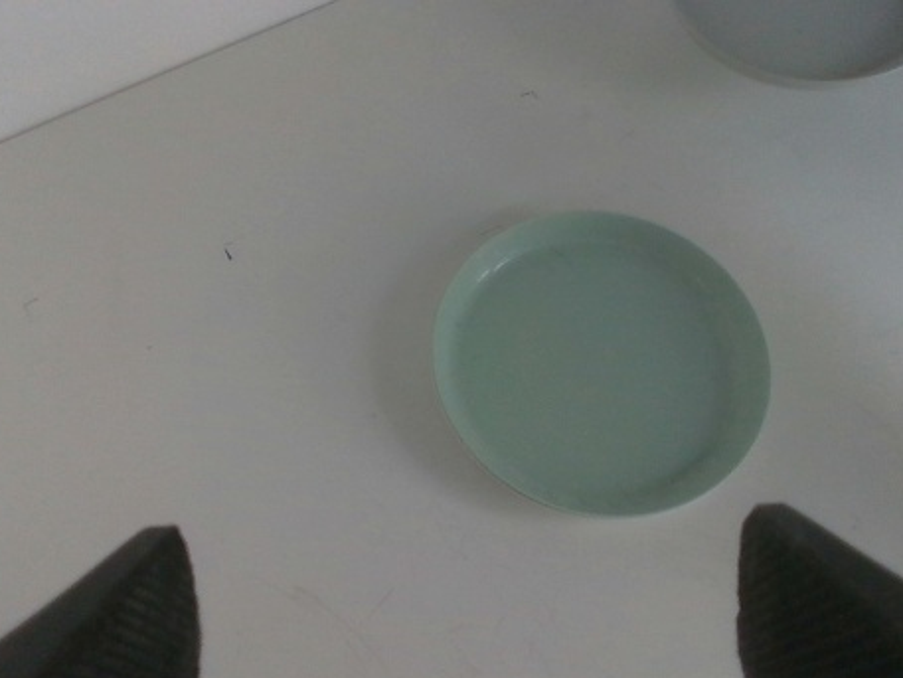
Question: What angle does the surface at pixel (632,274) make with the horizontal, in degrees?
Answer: 17

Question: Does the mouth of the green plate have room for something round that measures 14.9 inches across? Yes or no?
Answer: no

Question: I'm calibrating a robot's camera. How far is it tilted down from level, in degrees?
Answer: 61

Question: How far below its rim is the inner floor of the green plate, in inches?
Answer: 0.9

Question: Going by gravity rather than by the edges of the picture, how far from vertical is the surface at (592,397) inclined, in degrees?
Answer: 80

